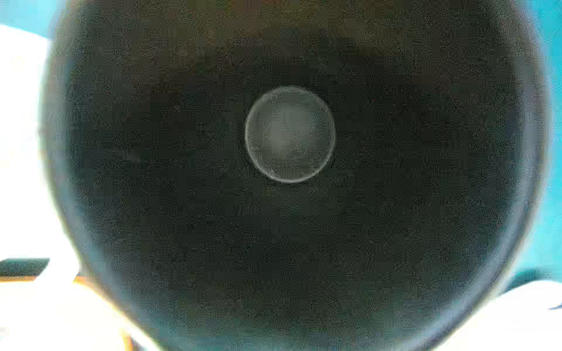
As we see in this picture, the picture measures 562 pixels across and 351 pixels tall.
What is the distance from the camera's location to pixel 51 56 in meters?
0.034

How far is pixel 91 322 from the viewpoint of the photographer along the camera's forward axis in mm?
182

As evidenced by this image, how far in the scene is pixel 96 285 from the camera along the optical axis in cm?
3.8

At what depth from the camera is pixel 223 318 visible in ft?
0.155

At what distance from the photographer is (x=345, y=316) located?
0.158 feet

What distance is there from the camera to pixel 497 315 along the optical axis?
0.156 meters

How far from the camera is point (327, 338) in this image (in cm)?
5.1

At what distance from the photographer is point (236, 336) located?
4.7cm

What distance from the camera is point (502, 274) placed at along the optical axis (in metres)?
0.035
